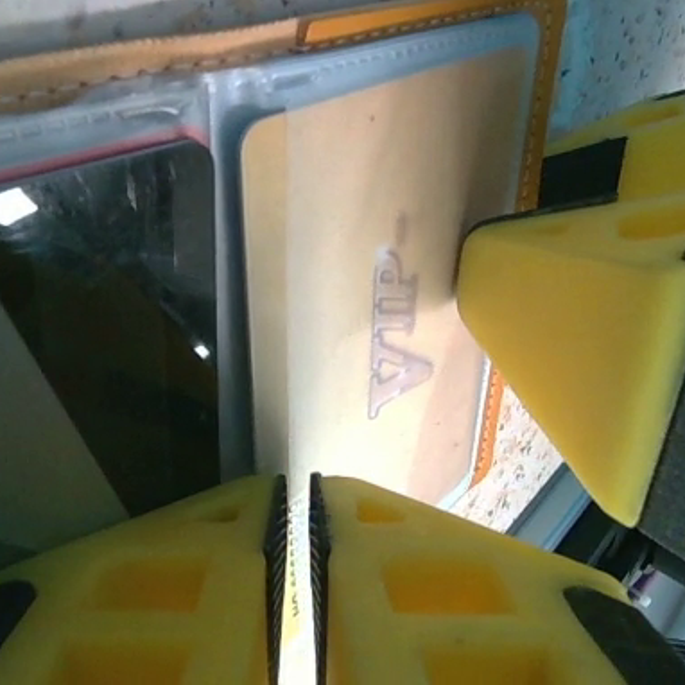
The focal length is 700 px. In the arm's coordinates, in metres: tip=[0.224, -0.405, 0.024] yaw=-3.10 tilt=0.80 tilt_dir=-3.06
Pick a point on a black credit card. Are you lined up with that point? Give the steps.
Black credit card: pixel (92, 345)
Spot straight below the gripper: (273, 491)
Offset right in the picture ≈ -0.022 m
Offset up in the picture ≈ 0.034 m
Picture right, in the arm's axes = (cos(yaw), sin(yaw)) = (cos(-3.10), sin(-3.10)) = (-0.999, -0.042)
Picture up, in the arm's axes = (-sin(yaw), cos(yaw)) = (0.042, -0.999)
Move = offset right · picture right + offset up · picture up = -0.022 · (-0.999, -0.042) + 0.034 · (0.042, -0.999) = (0.023, -0.033) m
New position = tip + move = (0.224, -0.405) + (0.023, -0.033) = (0.247, -0.438) m
Distance to move = √(0.023² + (-0.033)²) = 0.040 m
Lined up (within 0.02 m)? 0.040 ≥ 0.02, so no
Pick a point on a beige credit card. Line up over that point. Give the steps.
Beige credit card: pixel (379, 237)
Spot straight below the gripper: (273, 491)
Offset right in the picture ≈ 0.020 m
Offset up in the picture ≈ 0.032 m
Picture right, in the arm's axes = (cos(yaw), sin(yaw)) = (cos(-3.10), sin(-3.10)) = (-0.999, -0.042)
Picture up, in the arm's axes = (-sin(yaw), cos(yaw)) = (0.042, -0.999)
Move = offset right · picture right + offset up · picture up = 0.020 · (-0.999, -0.042) + 0.032 · (0.042, -0.999) = (-0.019, -0.033) m
New position = tip + move = (0.224, -0.405) + (-0.019, -0.033) = (0.205, -0.438) m
Distance to move = √((-0.019)² + (-0.033)²) = 0.038 m
Lined up before the move (within 0.02 m)? 0.038 ≥ 0.02, so no
